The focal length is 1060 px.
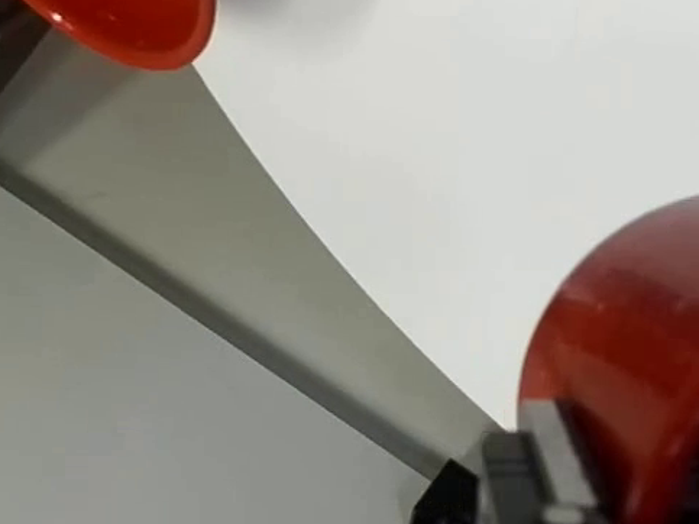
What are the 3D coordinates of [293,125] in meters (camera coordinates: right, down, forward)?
(-0.026, -0.064, 0.514)

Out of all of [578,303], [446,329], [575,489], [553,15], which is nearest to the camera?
[575,489]

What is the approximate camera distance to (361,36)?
0.433 meters

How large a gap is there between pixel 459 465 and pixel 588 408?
1133mm

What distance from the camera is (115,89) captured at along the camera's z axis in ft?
4.456

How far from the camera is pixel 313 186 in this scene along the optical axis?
0.546m

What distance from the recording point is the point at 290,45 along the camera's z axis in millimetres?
467

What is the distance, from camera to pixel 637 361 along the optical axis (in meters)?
0.146

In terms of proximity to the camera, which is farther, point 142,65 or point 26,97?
point 26,97

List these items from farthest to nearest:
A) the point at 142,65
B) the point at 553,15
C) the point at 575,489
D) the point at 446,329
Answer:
the point at 446,329, the point at 142,65, the point at 553,15, the point at 575,489

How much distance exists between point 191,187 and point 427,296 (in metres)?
0.806

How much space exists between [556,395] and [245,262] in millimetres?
1153

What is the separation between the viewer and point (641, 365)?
0.469ft

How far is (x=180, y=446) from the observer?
1.233 metres

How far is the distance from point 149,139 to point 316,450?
435mm

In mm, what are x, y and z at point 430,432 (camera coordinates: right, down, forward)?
(100, 210, 1292)

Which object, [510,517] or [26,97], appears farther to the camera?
[26,97]

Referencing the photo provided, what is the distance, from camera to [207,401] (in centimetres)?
125.4

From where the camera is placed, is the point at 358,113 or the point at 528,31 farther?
the point at 358,113

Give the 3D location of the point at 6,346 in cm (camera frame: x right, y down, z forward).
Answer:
(-38.7, 9.7, 121.4)

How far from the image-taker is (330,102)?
1.574 ft

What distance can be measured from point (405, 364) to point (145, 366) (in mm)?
310
